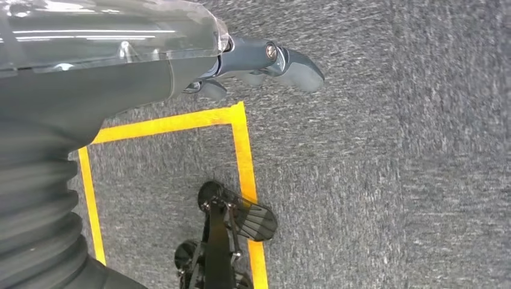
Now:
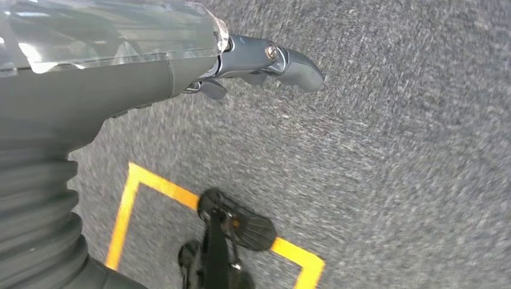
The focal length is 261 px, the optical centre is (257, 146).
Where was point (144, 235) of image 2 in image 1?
[148, 228]
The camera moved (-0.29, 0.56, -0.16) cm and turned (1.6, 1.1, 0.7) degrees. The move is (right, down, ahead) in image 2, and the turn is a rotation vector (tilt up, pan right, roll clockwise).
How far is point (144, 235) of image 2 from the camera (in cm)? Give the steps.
Match in image 1: (148, 228)
Lens distortion: small
Corrected for the turn = (148, 228) rotated by (-1.6, -1.1, -0.7) degrees = (142, 238)
Parallax in y = 238 - 235 = 3 px, too small to triangulate
Estimated depth ≈ 57.4 cm
